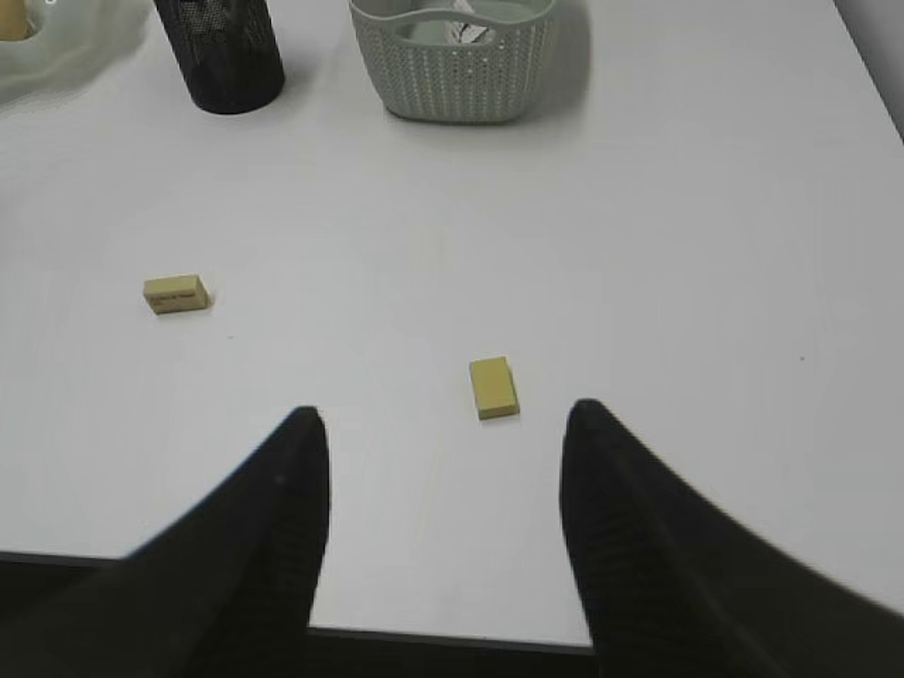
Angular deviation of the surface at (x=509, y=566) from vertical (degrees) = 90
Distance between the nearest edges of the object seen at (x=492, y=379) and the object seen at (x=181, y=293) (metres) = 0.170
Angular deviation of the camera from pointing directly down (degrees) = 35
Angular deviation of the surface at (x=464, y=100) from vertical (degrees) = 7
